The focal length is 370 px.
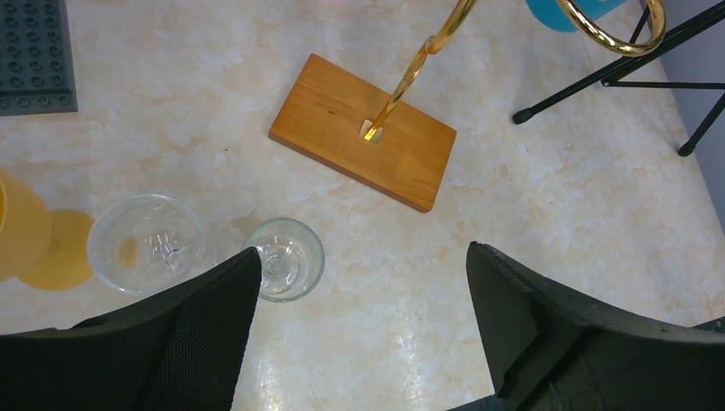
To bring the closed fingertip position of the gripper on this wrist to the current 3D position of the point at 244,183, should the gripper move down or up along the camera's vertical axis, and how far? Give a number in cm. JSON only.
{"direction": "up", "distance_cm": 4.4}

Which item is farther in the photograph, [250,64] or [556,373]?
[250,64]

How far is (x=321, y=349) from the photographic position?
39.5cm

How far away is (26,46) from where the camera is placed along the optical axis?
360 mm

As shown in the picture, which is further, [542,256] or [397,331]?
[542,256]

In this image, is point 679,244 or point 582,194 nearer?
point 582,194

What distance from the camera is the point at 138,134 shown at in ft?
1.276

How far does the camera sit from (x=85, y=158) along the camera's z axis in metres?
0.369

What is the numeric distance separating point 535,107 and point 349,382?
44.1 centimetres

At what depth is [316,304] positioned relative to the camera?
0.405 meters

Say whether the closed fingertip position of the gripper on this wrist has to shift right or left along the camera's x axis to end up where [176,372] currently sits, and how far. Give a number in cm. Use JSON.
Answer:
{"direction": "left", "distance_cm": 4.2}

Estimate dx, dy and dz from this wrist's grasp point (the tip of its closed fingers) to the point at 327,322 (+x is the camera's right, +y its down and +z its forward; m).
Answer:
(-0.045, 0.108, 0.255)

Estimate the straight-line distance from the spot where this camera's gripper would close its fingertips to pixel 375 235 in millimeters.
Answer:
295

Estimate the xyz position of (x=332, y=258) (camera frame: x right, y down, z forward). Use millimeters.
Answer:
(-41, 60, 421)

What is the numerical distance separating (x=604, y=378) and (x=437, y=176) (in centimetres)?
40.8

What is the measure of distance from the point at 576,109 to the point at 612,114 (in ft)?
0.262

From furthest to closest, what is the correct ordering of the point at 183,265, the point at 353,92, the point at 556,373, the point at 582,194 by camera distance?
the point at 582,194 > the point at 353,92 > the point at 183,265 > the point at 556,373

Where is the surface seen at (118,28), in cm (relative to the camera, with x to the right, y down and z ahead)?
(-28.0, -19.7, 40.8)

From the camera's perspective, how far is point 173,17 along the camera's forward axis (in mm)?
430

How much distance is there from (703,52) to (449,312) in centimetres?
71.7

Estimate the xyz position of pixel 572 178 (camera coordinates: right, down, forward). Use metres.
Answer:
(0.311, -0.041, 0.561)

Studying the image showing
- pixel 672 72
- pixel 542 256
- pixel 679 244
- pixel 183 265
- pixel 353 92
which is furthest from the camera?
pixel 672 72

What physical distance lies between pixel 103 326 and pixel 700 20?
621 mm

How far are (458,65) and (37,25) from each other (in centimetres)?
49.9

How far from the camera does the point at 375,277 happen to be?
432mm

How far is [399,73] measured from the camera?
509mm

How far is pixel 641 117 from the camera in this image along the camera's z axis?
25.32 inches
